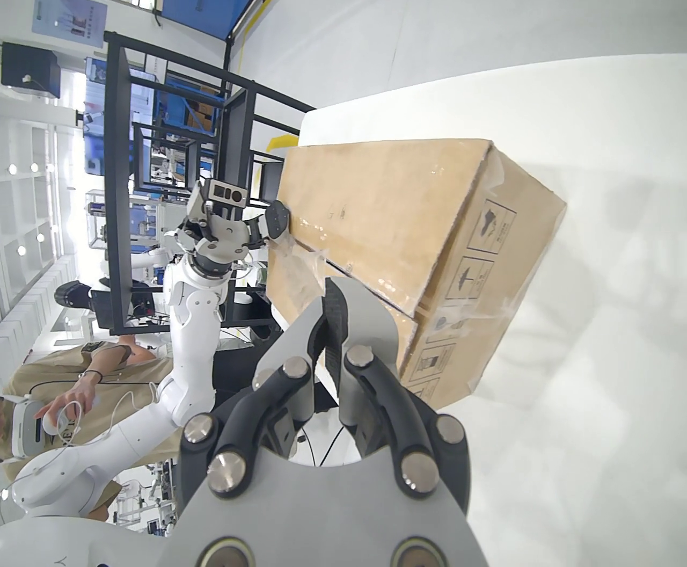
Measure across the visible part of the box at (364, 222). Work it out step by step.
True size ≈ 35.1 cm
Opposite edges: (281, 177), (518, 305)
Size in pixels = √((518 - 281)² + (305 - 177)²) = 269 px
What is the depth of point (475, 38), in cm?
84.0
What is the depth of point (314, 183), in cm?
31.8
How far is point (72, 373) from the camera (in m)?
0.76
